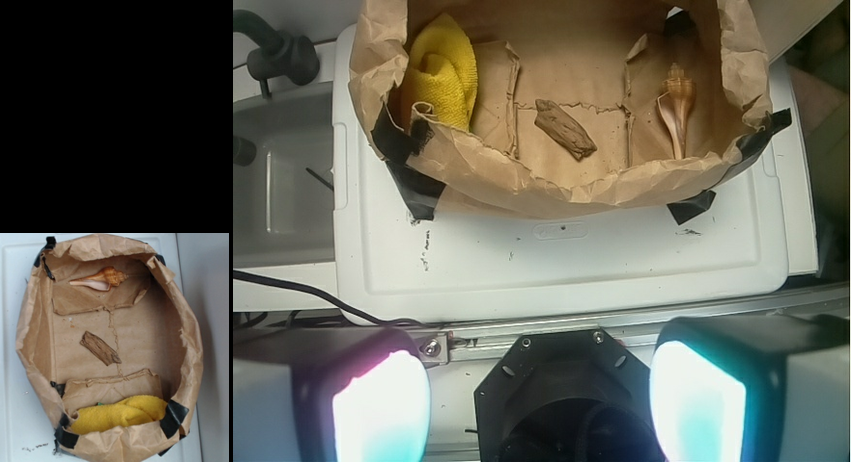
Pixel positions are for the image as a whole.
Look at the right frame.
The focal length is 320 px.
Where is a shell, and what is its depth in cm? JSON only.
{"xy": [673, 110], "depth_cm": 27.9}
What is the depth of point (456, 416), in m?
0.281
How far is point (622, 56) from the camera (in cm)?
29.9
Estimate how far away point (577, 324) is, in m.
0.284
